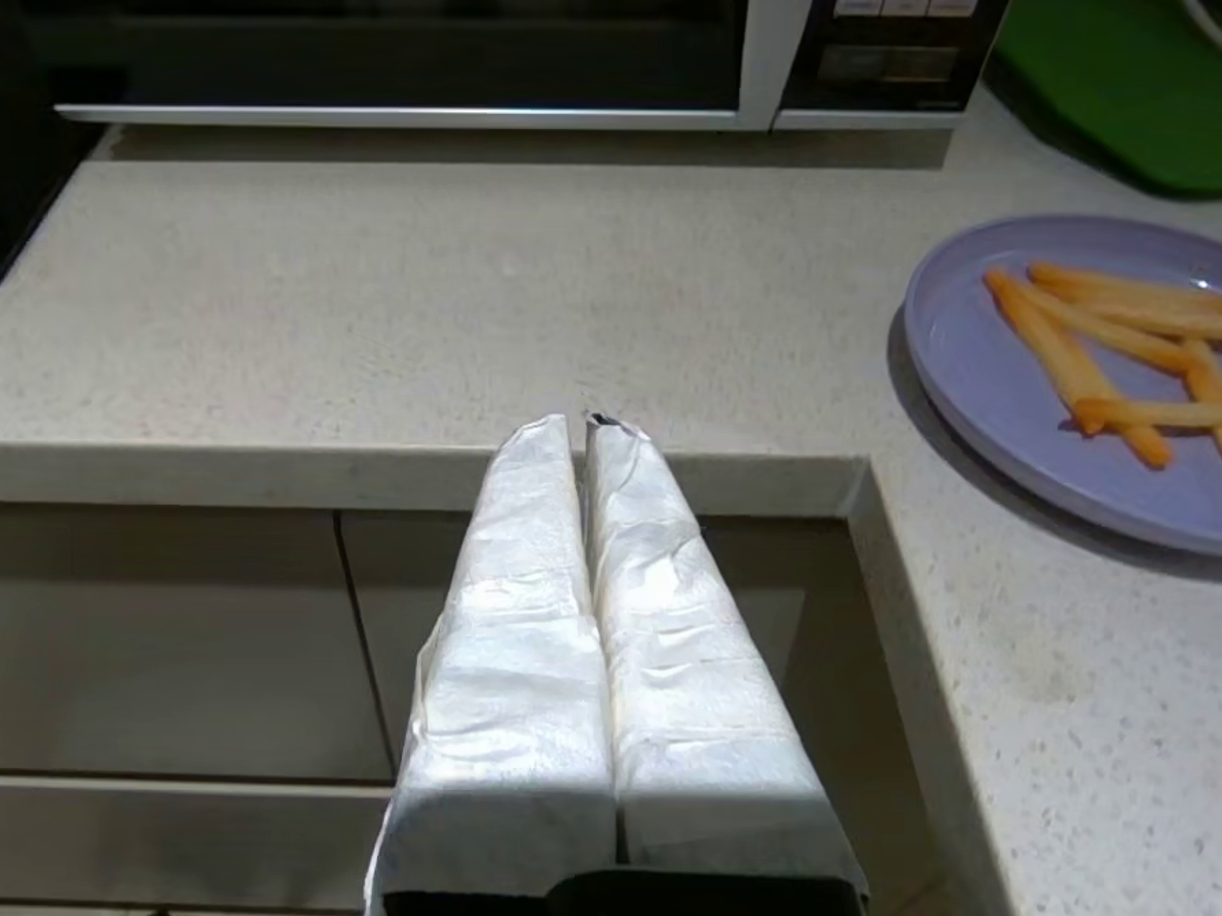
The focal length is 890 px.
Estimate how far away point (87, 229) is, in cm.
45.4
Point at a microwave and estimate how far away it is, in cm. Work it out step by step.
Location: (221, 63)
Opposite edges: (44, 65), (981, 65)
Size in the image = 981 − 44 = 937 px
True size ≈ 47.5 cm
Depth = focal length × true size ÷ size in the image = 890 × 47.5 ÷ 937 = 45.1 cm
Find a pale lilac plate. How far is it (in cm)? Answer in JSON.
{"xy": [1148, 251], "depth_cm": 39.6}
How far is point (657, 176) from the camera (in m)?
0.458
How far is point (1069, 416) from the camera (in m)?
0.346
